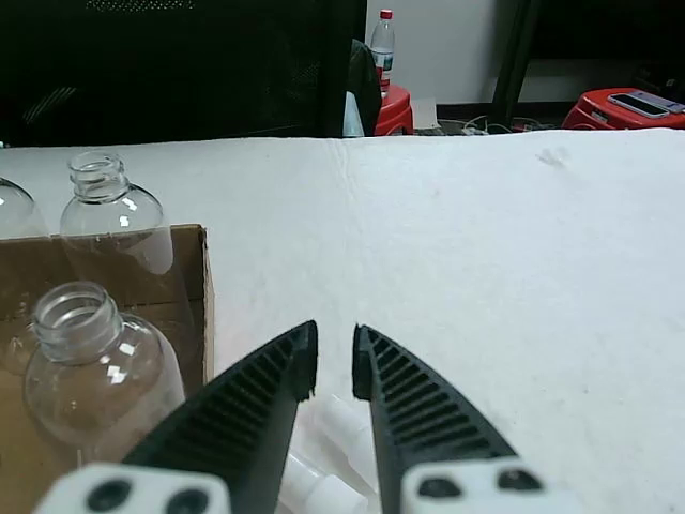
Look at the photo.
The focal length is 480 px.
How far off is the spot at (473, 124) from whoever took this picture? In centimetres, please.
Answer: 223.1
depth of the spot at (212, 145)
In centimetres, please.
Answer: 45.1
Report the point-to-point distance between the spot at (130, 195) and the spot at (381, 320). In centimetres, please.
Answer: 15.7
